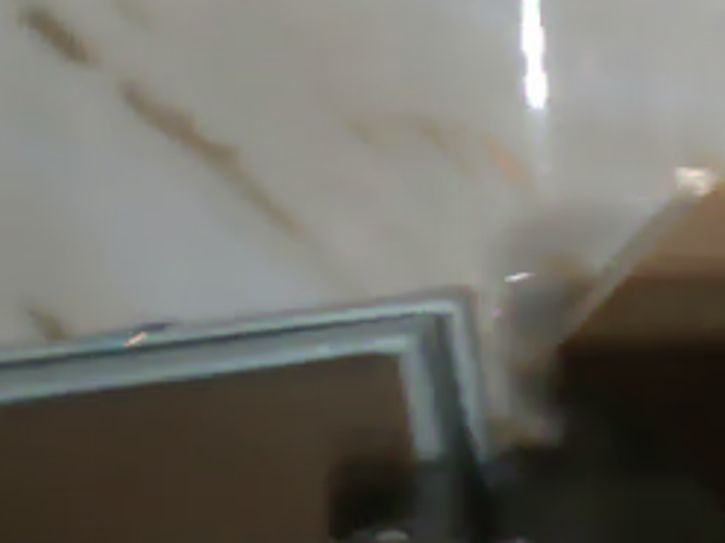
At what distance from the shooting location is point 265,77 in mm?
309

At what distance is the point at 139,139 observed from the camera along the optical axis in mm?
315

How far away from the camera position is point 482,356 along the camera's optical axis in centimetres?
30.8

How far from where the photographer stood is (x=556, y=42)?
0.298m

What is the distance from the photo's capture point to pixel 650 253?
27.1cm

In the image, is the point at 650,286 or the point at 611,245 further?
the point at 611,245

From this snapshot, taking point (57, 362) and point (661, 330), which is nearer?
point (661, 330)

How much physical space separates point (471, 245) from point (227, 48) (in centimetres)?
7.3

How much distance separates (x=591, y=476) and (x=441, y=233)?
0.218 ft

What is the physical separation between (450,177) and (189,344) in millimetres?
70

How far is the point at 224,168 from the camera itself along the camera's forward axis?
313 mm

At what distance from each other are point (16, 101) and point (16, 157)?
0.043 feet

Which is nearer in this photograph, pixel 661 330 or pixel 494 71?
pixel 661 330

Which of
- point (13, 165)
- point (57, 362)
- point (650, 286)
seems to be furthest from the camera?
point (13, 165)

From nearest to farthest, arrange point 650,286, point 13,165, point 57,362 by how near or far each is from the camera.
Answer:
1. point 650,286
2. point 57,362
3. point 13,165

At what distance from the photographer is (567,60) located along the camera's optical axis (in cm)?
29.8

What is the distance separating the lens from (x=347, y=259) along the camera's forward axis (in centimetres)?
31.1

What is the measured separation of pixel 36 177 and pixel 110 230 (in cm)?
2.2

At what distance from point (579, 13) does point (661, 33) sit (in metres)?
0.019

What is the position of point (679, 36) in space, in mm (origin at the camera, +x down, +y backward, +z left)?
(-53, -294, -72)

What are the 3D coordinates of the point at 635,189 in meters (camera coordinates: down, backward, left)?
(-0.019, -0.300, -0.062)

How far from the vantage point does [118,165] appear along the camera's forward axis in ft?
1.039

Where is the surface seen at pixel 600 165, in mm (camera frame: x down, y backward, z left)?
(-24, -300, -54)
